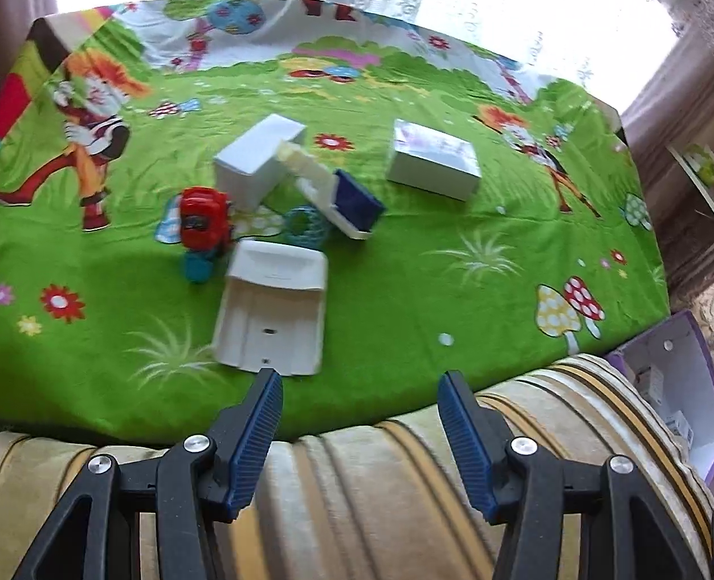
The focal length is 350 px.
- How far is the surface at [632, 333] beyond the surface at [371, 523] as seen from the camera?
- 7.6 inches
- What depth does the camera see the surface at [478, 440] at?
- 3.1 inches
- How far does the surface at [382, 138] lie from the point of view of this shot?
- 14.4 inches
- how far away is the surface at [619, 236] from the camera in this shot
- 16.2 inches
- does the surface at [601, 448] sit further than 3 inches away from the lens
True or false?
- true
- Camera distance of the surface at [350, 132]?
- 14.1 inches
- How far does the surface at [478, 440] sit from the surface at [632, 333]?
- 14.7 inches
